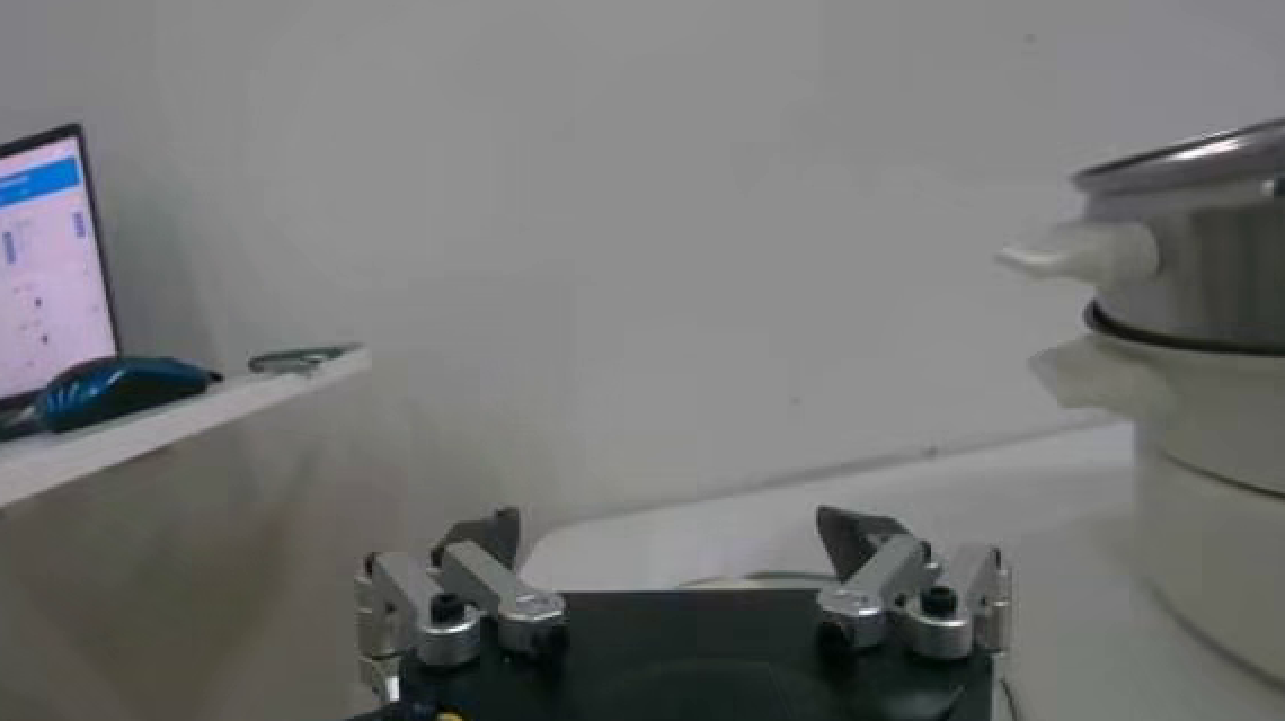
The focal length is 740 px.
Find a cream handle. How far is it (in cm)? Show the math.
Pixel: (1099, 253)
Edges: (999, 250), (1157, 257)
Size in the image = √((1157 - 999)² + (257 - 250)²) = 158 px
Real size ≈ 6.9 cm
Distance = focal length · real size / size in the image = 740 · 6.9 / 158 = 32.3 cm
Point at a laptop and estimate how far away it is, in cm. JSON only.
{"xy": [5, 276], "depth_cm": 68.8}
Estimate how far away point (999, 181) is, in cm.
61.0
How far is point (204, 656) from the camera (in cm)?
82.7
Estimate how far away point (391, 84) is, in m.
0.684
